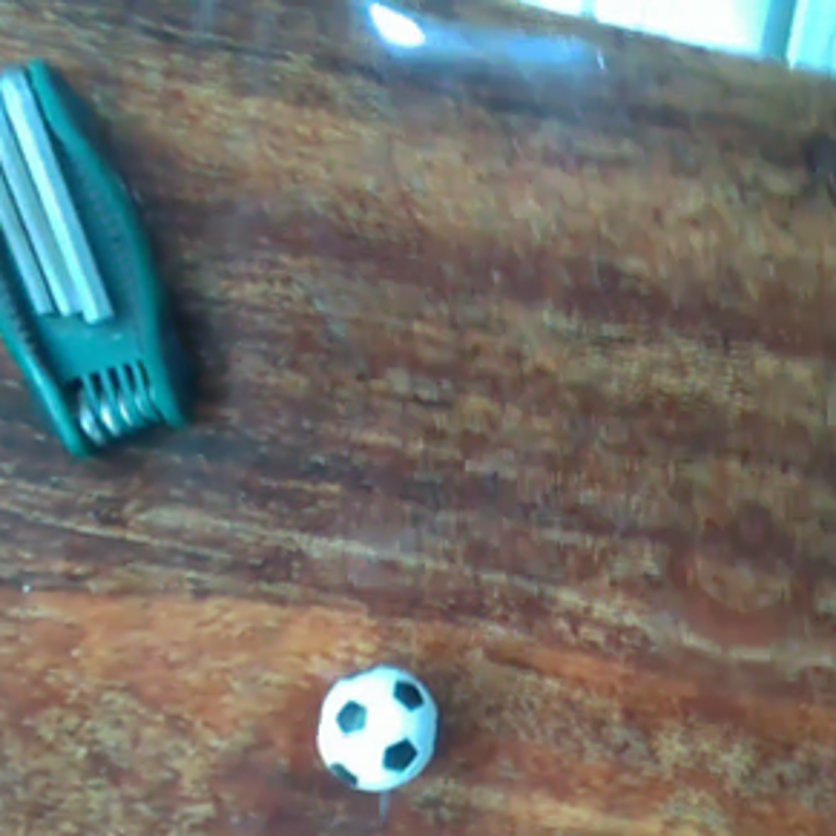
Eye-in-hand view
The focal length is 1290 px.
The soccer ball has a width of 3cm.
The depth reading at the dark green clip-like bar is 37cm.
